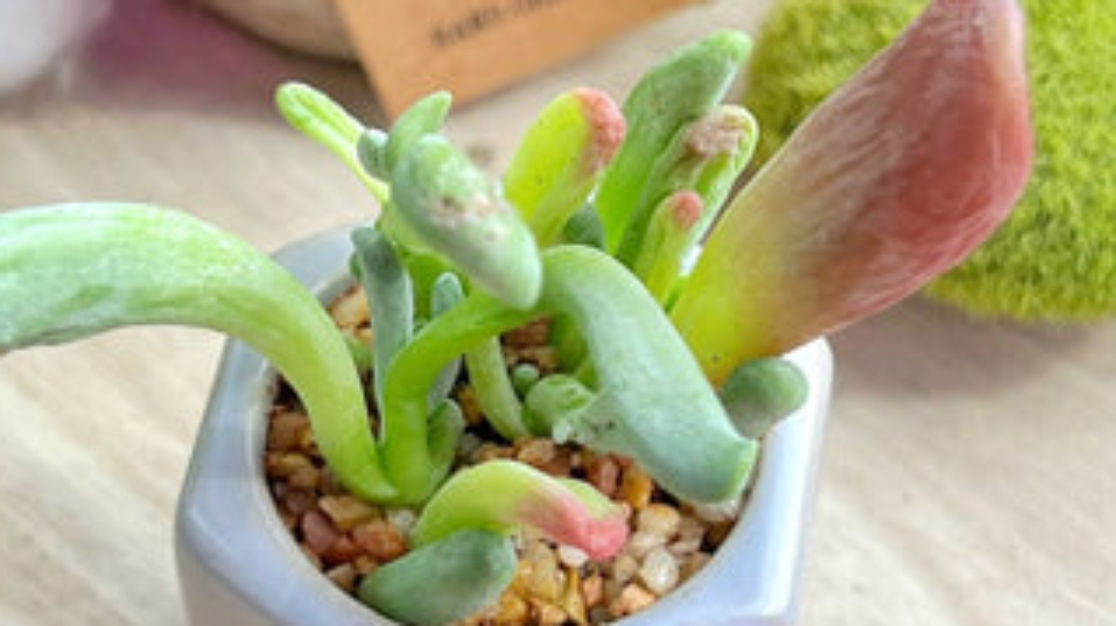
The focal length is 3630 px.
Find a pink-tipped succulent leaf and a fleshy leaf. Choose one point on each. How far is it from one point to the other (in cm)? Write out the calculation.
Pink-tipped succulent leaf: at (872, 187), depth ≈ 29.6 cm
Fleshy leaf: at (99, 295), depth ≈ 29.7 cm
Difference in the image plane ≈ 6.4 cm
Depth difference = 29.7 - 29.6 = 0.1 cm
Straight-line distance = √(difference in the image plane² + depth difference²) = √(6.4² + 0.1²) = 6.4 cm
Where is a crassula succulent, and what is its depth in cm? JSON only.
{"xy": [509, 260], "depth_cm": 28.8}
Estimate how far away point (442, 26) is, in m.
0.447
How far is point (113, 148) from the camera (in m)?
0.459
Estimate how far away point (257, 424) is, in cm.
34.1
